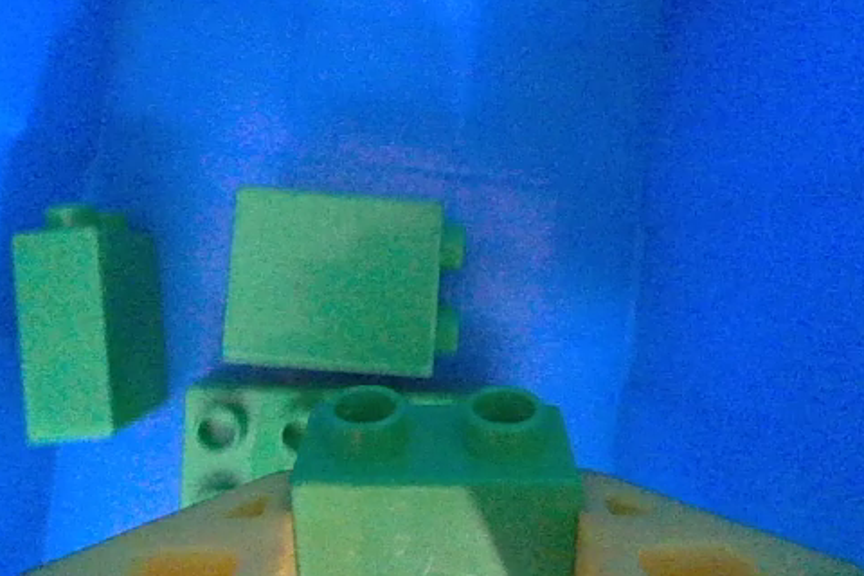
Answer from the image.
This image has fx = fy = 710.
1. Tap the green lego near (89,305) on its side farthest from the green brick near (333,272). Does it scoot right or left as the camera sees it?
right
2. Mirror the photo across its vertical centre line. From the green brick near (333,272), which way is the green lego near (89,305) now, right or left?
right
